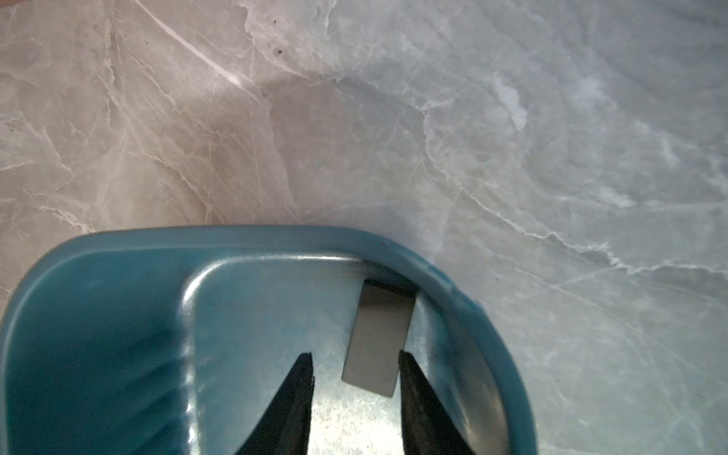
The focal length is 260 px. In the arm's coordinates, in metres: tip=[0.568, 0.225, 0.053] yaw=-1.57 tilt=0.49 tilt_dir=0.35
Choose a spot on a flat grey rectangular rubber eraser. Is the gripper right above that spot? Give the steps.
Flat grey rectangular rubber eraser: pixel (378, 338)
Spot straight below the gripper: (365, 342)
Error right in the image ≈ 0.006 m
Error up in the image ≈ 0.002 m
Image right, in the arm's axes = (cos(yaw), sin(yaw)) = (cos(-1.57), sin(-1.57)) = (0.001, -1.000)
Image up, in the arm's axes = (-sin(yaw), cos(yaw)) = (1.000, 0.001)
Move = error right * image right + error up * image up = 0.006 * (0.001, -1.000) + 0.002 * (1.000, 0.001) = (0.002, -0.006) m
Goal = tip + move = (0.568, 0.225) + (0.002, -0.006) = (0.570, 0.219) m
Length of the move = sqrt(0.002^2 + (-0.006)^2) = 0.006 m
Lined up (within 0.02 m)? 0.006 < 0.02, so yes
